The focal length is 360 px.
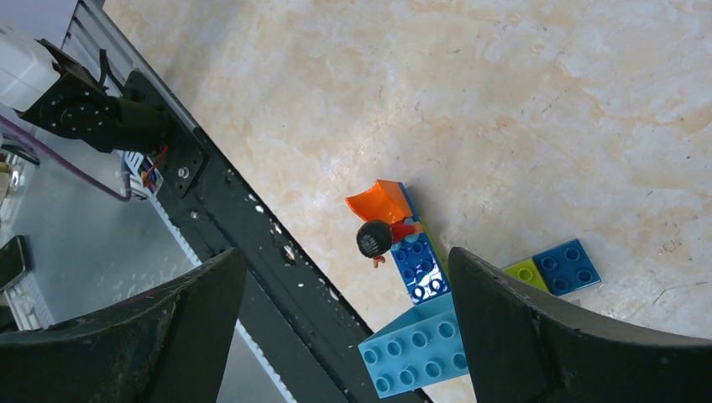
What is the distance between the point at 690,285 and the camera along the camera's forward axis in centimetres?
22.6

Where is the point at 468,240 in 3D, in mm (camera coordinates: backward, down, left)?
(-292, 29, -90)

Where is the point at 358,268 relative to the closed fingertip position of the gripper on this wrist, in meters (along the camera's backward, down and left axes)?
(-0.191, 0.039, -0.006)

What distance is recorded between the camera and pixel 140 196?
498mm

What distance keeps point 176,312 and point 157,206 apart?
0.451 meters

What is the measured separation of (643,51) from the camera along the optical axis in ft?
0.772

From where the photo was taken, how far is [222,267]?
0.397 ft

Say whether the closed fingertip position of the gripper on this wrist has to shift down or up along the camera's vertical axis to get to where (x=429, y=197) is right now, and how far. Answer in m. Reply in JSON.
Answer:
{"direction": "up", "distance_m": 0.026}

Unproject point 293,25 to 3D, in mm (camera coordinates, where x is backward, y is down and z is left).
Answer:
(-375, -185, 65)

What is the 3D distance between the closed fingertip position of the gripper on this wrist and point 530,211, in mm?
181

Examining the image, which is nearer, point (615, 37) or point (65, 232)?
point (615, 37)

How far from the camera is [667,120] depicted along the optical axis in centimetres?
23.0

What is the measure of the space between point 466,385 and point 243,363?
0.247 meters

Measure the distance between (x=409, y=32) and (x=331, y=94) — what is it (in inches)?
3.59

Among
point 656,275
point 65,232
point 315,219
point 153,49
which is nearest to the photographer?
point 656,275

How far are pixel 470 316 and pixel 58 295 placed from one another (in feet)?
2.461

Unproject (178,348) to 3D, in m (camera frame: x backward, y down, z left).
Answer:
(-0.090, 0.036, 0.044)

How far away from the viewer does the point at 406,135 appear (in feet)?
1.036

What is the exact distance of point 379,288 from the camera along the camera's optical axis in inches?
12.98

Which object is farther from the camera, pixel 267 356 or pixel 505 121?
pixel 267 356

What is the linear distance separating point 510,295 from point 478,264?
0.089 feet

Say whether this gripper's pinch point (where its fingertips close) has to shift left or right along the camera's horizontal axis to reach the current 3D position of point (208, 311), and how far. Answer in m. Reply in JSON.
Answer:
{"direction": "left", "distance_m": 0.040}

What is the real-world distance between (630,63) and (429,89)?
139 mm

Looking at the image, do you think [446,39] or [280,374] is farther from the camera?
[280,374]

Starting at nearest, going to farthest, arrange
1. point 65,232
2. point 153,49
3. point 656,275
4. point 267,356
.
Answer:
point 656,275, point 267,356, point 153,49, point 65,232

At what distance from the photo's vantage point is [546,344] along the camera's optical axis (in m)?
0.075

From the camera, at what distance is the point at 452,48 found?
29.6cm
